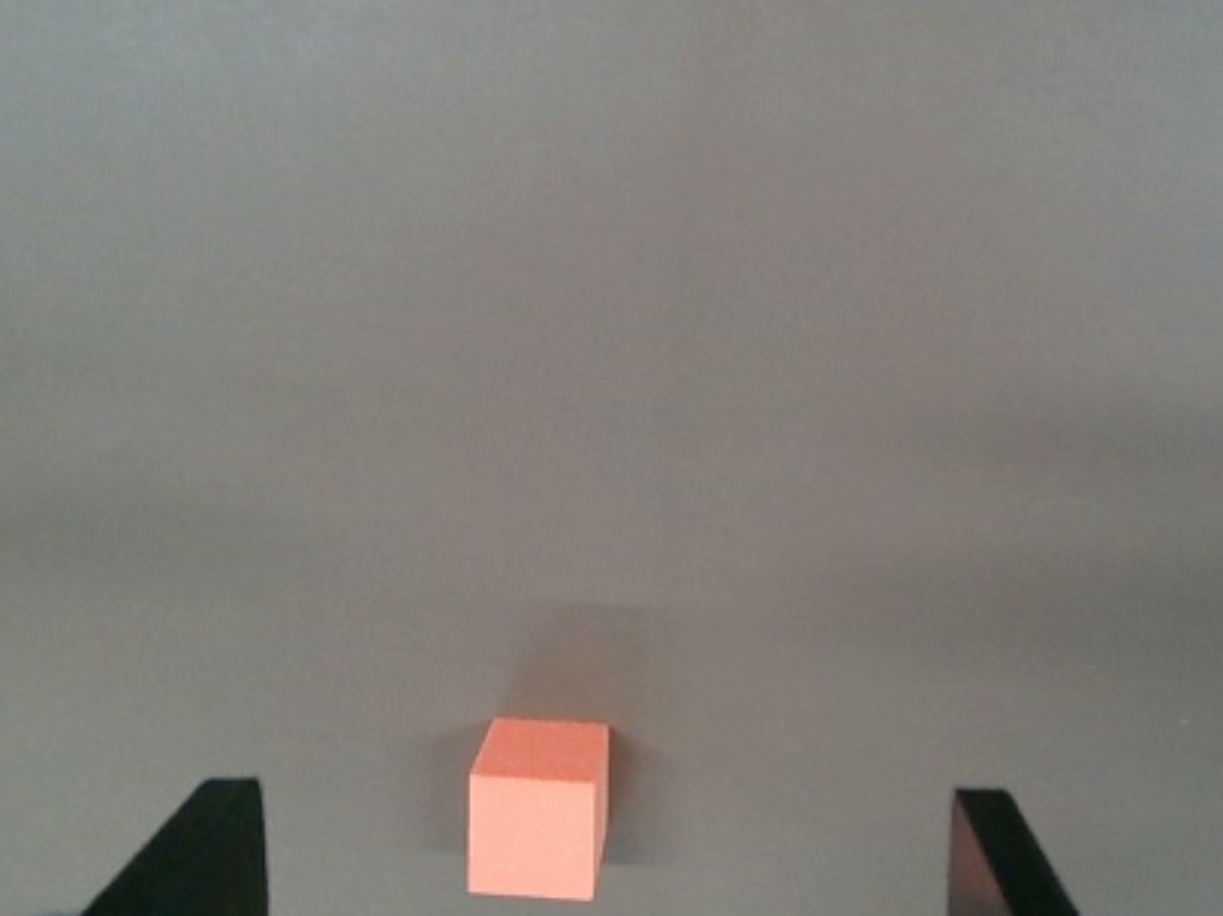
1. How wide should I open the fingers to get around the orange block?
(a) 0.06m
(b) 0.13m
a
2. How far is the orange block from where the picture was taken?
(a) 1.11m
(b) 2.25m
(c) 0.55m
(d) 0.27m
c
